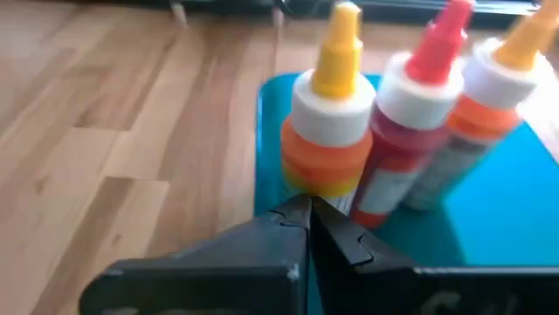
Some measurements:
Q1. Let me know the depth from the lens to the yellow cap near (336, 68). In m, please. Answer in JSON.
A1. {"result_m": 0.083}

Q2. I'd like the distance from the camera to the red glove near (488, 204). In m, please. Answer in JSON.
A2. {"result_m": null}

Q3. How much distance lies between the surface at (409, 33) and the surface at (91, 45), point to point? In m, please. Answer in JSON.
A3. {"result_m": 0.321}

